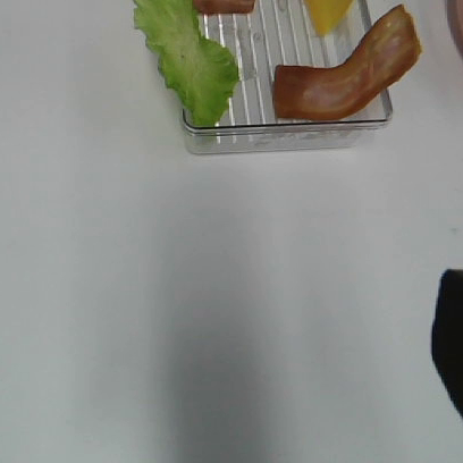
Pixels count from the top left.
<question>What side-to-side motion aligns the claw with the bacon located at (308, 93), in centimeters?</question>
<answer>7.5 centimeters to the right</answer>
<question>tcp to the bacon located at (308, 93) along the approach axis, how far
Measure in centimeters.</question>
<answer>28.9 centimeters</answer>
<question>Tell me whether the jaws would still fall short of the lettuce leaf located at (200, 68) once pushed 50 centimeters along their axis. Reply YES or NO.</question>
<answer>NO</answer>
